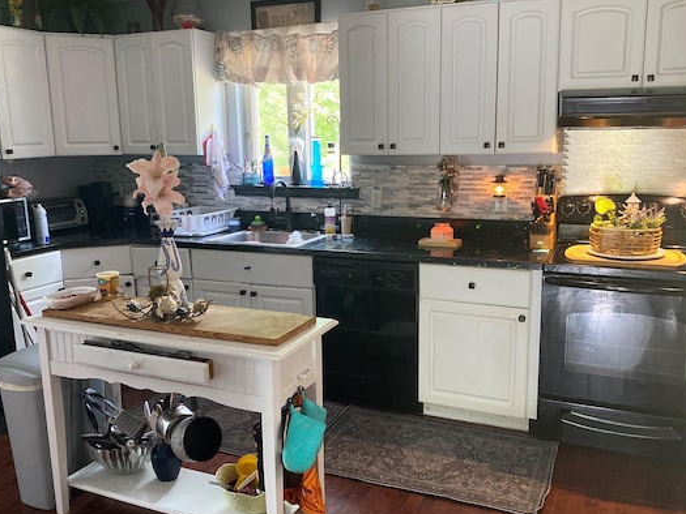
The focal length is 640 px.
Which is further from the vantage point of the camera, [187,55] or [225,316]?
[187,55]

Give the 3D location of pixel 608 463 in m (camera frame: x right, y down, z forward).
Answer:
(1.26, 0.98, 3.02)

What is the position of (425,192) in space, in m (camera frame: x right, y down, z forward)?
(0.51, -0.40, 3.93)

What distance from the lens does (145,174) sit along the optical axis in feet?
7.41

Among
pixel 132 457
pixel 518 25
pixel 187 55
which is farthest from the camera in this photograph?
pixel 187 55

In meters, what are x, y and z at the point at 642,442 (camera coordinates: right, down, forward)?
(1.43, 0.89, 3.02)

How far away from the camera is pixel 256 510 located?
2.35 meters

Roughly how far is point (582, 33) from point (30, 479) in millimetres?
3258

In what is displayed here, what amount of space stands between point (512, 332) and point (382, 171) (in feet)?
4.50

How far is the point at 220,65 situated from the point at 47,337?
242cm

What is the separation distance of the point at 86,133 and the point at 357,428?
2.69 metres

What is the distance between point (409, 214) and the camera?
13.1ft

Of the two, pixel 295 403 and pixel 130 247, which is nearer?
pixel 295 403

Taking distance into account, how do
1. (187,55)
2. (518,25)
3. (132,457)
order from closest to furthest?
1. (132,457)
2. (518,25)
3. (187,55)

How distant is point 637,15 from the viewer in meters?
3.05

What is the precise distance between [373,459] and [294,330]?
120 cm

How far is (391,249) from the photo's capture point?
11.6 ft

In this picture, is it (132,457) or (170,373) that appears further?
(132,457)

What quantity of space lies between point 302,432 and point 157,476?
2.87ft

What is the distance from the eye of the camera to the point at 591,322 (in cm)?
304

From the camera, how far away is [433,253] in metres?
3.39

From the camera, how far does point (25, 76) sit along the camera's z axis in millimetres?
4076

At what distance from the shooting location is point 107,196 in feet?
15.5
